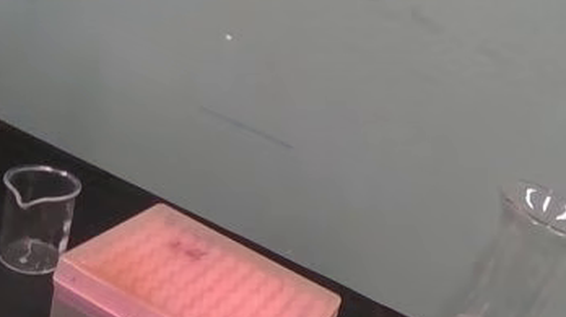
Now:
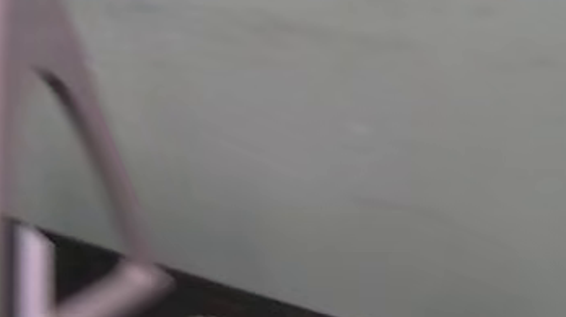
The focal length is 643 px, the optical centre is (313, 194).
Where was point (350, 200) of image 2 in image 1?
[202, 109]
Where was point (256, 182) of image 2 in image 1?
[104, 67]
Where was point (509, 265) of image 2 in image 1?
[341, 206]
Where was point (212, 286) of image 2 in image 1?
[46, 146]
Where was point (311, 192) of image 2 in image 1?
[162, 91]
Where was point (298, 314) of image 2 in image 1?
[137, 192]
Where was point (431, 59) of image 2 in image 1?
out of view
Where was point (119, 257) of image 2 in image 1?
out of view
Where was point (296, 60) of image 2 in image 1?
out of view
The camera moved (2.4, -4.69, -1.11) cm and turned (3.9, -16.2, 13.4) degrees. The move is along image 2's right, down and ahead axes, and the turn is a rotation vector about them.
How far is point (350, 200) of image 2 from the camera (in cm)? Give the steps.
Match in image 1: (202, 109)
Lens distortion: small
Without the rotation = (202, 109) rotated by (-3.9, 16.2, -13.4) degrees = (372, 160)
Disparity in y = 160 − 200 = -40 px
Pixels from centre = 160 − 194 = -34 px
Depth = (focal length × move down − pixels from centre × move ahead) / disparity = (643 × (-4.69) − (-34) × (-1.11)) / (-40) = (-3015.67 − 37.74) / (-40) = -3053.41 / (-40) = 76.3 cm
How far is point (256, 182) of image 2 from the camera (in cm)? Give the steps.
Match in image 1: (104, 67)
Lens distortion: small
Without the rotation = (104, 67) rotated by (-3.9, 16.2, -13.4) degrees = (275, 145)
Disparity in y = 145 − 182 = -37 px
Pixels from centre = 145 − 194 = -49 px
Depth = (focal length × move down − pixels from centre × move ahead) / disparity = (643 × (-4.69) − (-49) × (-1.11)) / (-37) = (-3015.67 − 54.39) / (-37) = -3070.06 / (-37) = 83.0 cm
